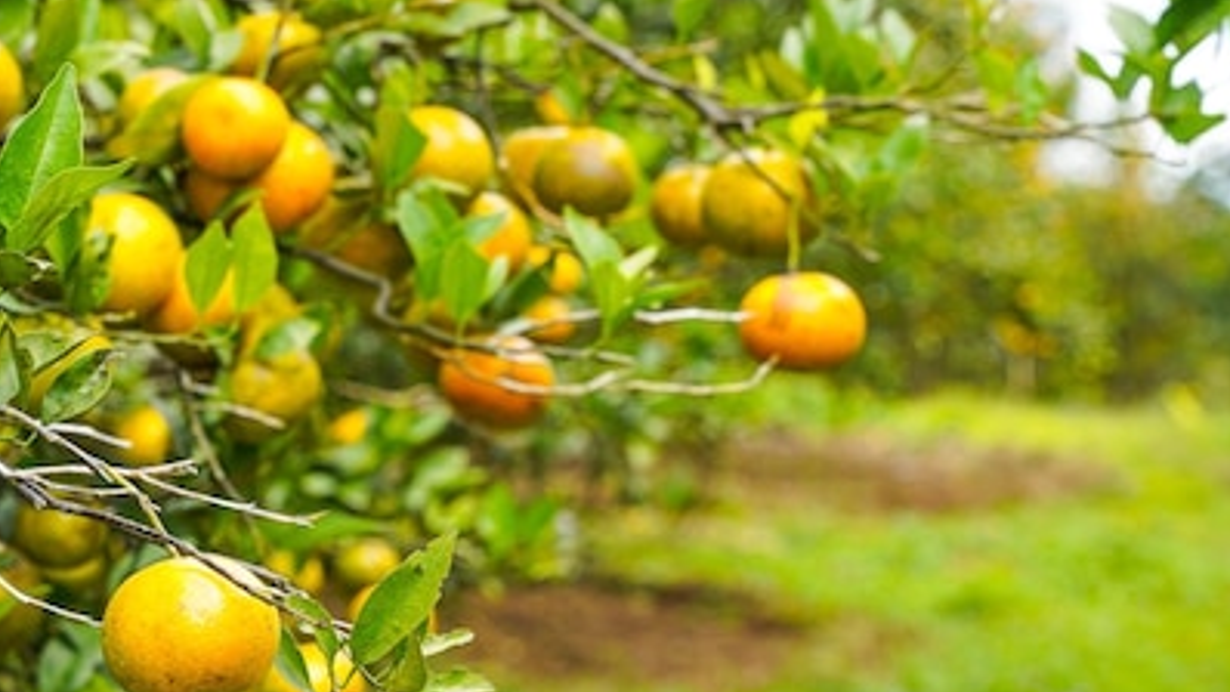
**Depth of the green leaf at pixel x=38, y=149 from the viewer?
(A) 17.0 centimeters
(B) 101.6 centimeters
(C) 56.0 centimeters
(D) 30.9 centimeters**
(B) 101.6 centimeters

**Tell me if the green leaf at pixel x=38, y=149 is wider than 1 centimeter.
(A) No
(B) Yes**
(B) Yes

